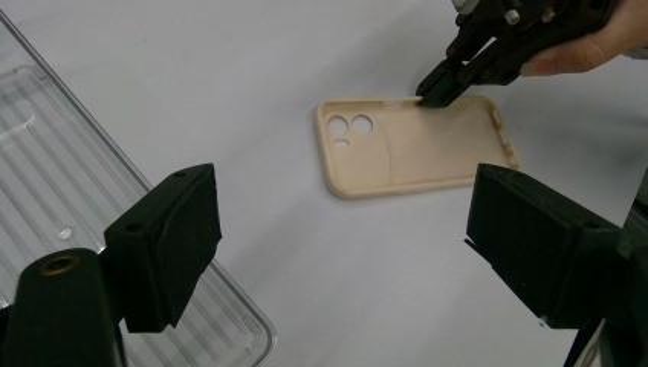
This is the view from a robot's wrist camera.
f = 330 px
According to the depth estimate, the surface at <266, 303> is 0.202 metres from the camera.
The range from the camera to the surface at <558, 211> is 0.073 metres.
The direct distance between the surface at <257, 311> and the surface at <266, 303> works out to 0.007 metres.
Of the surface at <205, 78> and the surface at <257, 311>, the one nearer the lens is the surface at <257, 311>.
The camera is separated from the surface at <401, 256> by 0.233 metres.
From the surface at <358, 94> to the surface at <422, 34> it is 0.113 metres.
